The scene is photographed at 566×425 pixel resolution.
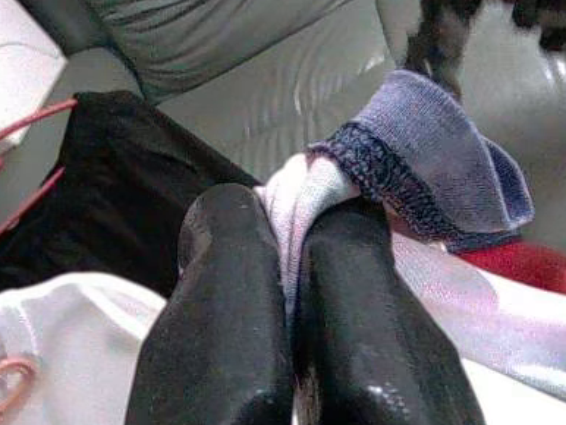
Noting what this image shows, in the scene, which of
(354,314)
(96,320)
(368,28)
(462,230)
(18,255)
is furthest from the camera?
(368,28)

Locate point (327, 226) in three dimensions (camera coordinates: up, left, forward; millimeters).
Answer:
(-2, -6, 80)

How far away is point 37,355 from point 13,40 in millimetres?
840

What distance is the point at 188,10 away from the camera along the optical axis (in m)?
1.085

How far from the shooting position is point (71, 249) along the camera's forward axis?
640 mm

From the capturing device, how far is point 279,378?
0.201 feet

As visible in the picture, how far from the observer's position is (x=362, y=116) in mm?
90

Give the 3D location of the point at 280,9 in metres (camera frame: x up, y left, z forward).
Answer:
(0.373, 0.005, 1.079)

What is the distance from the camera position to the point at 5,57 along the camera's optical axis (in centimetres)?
104.0

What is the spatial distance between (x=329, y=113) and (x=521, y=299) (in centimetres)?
77.0

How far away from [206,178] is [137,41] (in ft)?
1.807

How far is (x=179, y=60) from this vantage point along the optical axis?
44.30 inches

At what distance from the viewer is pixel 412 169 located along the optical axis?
87 mm

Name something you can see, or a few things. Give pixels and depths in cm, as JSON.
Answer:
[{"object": "blue knit collar", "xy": [430, 163], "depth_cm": 8.7}]

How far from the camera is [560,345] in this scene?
0.116 m

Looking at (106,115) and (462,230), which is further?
(106,115)

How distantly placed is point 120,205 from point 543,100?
0.489 meters

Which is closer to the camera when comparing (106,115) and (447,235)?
(447,235)
